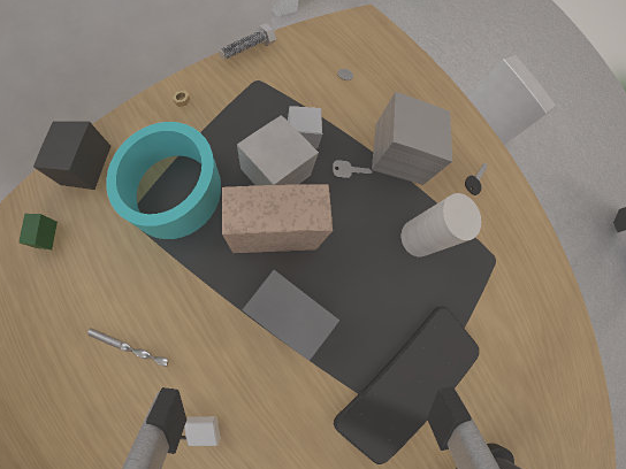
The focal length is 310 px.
The range from the camera to the block at (x=290, y=315) is 0.228 m.
Depth comparison of the box at (x=276, y=217) and the surface at (x=222, y=318): the farther is the surface at (x=222, y=318).
Measured from the camera, the phone at (x=407, y=387) is 0.255 m away.
In this image, the depth of the charger at (x=201, y=431) is roughly 0.209 m.
